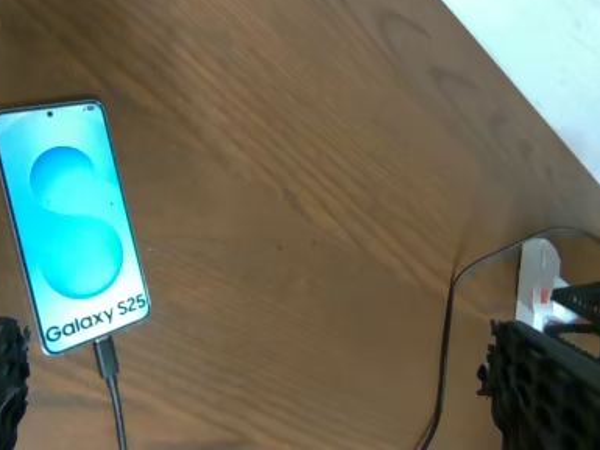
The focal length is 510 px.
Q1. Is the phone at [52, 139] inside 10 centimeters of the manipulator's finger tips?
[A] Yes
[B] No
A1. [B]

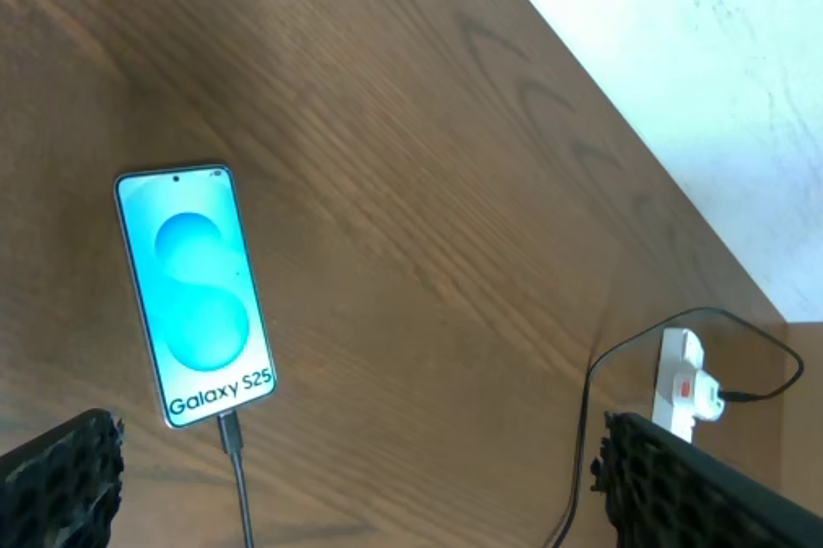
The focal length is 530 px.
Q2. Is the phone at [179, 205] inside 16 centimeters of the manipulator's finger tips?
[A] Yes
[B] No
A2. [B]

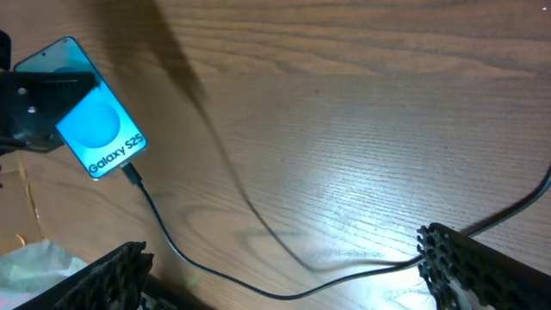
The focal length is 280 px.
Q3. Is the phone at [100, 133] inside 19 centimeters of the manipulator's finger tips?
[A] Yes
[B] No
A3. [B]

